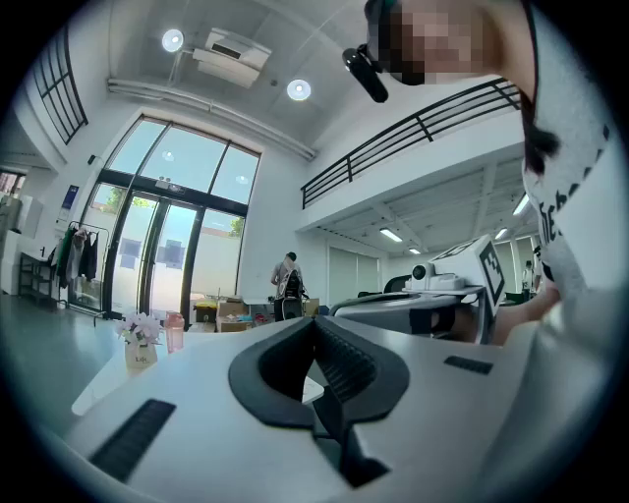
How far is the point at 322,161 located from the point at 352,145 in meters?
0.99

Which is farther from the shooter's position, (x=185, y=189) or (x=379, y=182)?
(x=185, y=189)

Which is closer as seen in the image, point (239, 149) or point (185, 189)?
point (185, 189)

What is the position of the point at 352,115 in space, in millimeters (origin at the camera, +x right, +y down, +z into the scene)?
(1025, -3360, 2964)

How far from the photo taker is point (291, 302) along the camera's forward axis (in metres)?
1.90

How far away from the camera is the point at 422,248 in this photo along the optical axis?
480.0cm

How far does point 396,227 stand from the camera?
3.58 m

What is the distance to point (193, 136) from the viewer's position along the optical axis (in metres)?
2.52

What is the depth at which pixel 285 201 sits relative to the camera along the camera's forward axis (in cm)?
362.0

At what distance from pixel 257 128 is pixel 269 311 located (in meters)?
4.24

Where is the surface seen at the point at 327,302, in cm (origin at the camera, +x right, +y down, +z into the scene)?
(43.1, 151.1, 391.4)

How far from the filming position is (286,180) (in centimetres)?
375.2

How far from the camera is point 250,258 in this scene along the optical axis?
287.2cm

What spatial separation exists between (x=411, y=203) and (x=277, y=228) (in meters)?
2.91

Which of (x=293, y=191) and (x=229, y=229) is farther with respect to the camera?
(x=293, y=191)

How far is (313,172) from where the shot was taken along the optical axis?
392.8 cm

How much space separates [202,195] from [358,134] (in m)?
3.66

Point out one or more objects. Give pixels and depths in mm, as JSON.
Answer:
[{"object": "person", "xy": [288, 286], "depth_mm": 2008}]
